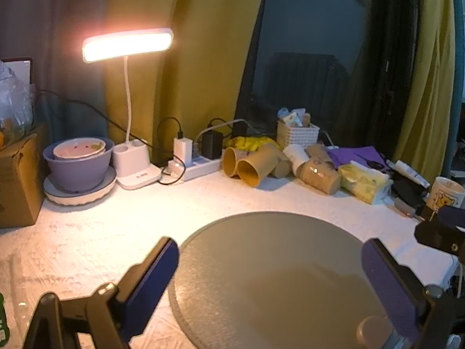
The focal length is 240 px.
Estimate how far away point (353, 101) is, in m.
1.140
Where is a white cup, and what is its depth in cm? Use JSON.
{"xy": [445, 192], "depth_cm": 45.9}
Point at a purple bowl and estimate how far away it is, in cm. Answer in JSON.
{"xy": [76, 176], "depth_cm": 33.0}
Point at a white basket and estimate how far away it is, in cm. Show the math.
Position in the image: (305, 137)
Endpoints: (277, 134), (318, 138)
Size in the image = sqrt((318 - 277)^2 + (138 - 134)^2) = 41 px
Real size ≈ 11.9 cm
Depth = focal length * real size / size in the image = 240 * 11.9 / 41 = 69.7 cm
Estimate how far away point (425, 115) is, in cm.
98.0
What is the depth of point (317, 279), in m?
0.295
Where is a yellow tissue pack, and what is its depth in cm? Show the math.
Position in the image: (367, 185)
Endpoints: (356, 197), (367, 168)
Size in the image = sqrt((367 - 356)^2 + (197 - 168)^2) = 31 px
Real size ≈ 7.2 cm
Depth = focal length * real size / size in the image = 240 * 7.2 / 31 = 55.7 cm
